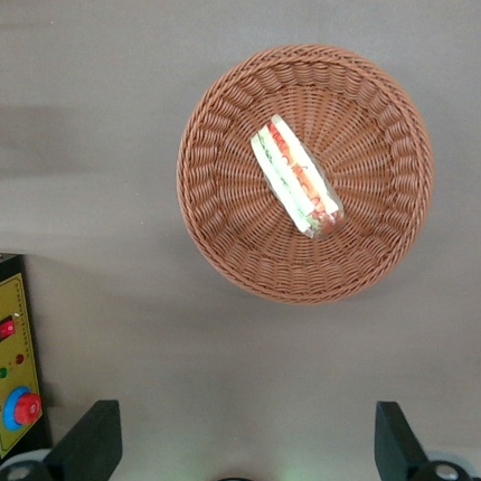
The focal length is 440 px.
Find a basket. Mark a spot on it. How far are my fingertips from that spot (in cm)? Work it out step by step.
Where the fingertips would meet: at (251, 407), depth ≈ 16.3 cm
Basket: at (382, 179), depth ≈ 53.2 cm
Ahead = object depth − fingertip depth = 53.2 − 16.3 = 36.9 cm
Right of the fingertips ≈ 13.3 cm
Down from the fingertips ≈ -16.2 cm
Total distance = √(ahead² + right² + down²) = √(36.9² + 13.3² + (-16.2)²) = 42.4 cm
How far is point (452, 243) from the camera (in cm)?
56.5
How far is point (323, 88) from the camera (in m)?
0.50
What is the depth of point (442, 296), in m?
0.59
